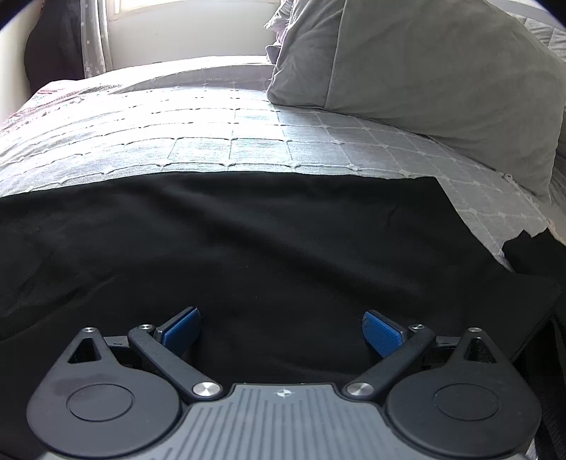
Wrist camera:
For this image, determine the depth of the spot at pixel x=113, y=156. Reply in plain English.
In this image, the depth of the spot at pixel x=113, y=156 is roughly 26.1 centimeters.
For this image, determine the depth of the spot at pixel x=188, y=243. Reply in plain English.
In this image, the depth of the spot at pixel x=188, y=243 is roughly 17.7 centimeters.
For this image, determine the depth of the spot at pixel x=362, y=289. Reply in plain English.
In this image, the depth of the spot at pixel x=362, y=289 is roughly 16.5 centimeters.
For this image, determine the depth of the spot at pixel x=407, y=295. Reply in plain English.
In this image, the depth of the spot at pixel x=407, y=295 is roughly 16.4 centimeters.
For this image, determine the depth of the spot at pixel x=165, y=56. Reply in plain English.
In this image, the depth of the spot at pixel x=165, y=56 is roughly 157.0 centimeters.
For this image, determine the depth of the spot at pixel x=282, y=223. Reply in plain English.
In this image, the depth of the spot at pixel x=282, y=223 is roughly 19.9 centimeters.
